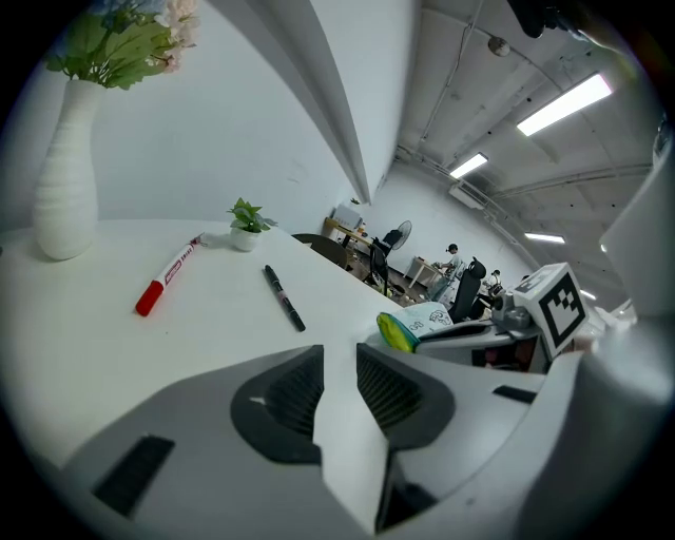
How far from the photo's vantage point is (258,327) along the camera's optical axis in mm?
160

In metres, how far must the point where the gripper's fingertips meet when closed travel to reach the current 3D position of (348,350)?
0.093

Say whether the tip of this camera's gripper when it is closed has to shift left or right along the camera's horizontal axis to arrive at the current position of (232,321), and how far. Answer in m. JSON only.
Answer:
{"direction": "left", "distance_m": 0.120}

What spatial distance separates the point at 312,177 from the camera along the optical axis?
1108mm

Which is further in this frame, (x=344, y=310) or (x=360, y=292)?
(x=360, y=292)

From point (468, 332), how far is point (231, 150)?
2.657 ft

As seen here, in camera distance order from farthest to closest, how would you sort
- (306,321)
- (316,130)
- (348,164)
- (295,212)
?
(348,164)
(295,212)
(316,130)
(306,321)

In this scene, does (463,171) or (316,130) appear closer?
(316,130)

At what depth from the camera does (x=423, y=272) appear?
14.502ft

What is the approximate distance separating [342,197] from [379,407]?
2.313m

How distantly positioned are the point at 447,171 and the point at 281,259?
483.8 cm

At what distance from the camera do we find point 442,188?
13.149 feet

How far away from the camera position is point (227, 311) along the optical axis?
0.507 ft

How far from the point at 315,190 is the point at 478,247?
5369 millimetres

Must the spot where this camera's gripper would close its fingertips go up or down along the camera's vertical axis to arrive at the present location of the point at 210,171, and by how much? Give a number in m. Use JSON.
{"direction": "up", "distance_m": 0.400}

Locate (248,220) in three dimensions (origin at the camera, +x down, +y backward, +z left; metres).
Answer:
(-0.088, -0.257, 0.160)

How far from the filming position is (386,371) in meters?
0.074

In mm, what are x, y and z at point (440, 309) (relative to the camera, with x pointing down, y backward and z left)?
(74, -268, -192)

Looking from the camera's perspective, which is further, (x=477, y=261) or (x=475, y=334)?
(x=477, y=261)

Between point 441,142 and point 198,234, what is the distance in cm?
423.9

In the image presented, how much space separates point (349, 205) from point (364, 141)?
3.947 ft

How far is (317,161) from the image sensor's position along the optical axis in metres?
1.044

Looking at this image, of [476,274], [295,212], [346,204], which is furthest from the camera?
[346,204]

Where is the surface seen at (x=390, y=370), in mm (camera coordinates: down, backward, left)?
(51, -71, -26)

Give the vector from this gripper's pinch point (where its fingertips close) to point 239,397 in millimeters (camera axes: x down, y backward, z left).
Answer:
(-3, 63, 47)

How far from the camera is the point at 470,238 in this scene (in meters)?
4.075

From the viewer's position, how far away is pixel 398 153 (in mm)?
3727
